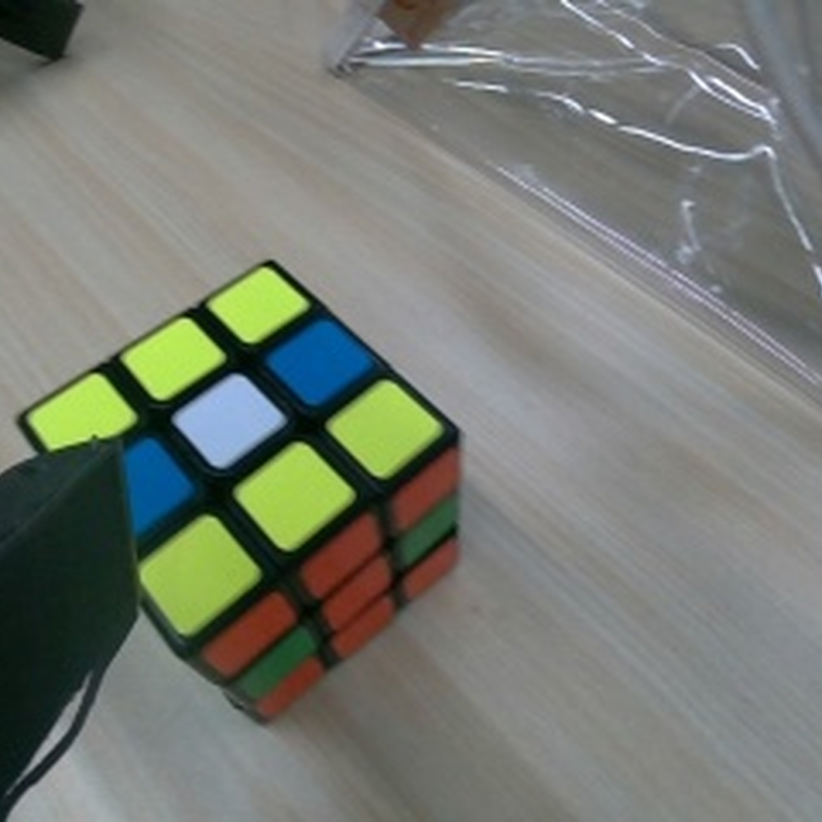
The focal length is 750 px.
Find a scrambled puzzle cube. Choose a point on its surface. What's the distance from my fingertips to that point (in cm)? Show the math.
Where the fingertips would meet: at (485, 453), depth ~ 11.2 cm
Scrambled puzzle cube: at (289, 446), depth ~ 12.2 cm
Ahead = object depth - fingertip depth = 12.2 - 11.2 = 1.0 cm
Right of the fingertips ~ -3.1 cm
Down from the fingertips ~ -0.1 cm
Total distance = sqrt(ahead**2 + right**2 + down**2) = sqrt(1.0**2 + (-3.1)**2 + (-0.1)**2) = 3.3 cm
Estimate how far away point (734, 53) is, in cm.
27.4
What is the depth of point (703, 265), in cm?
21.7
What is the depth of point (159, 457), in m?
0.123
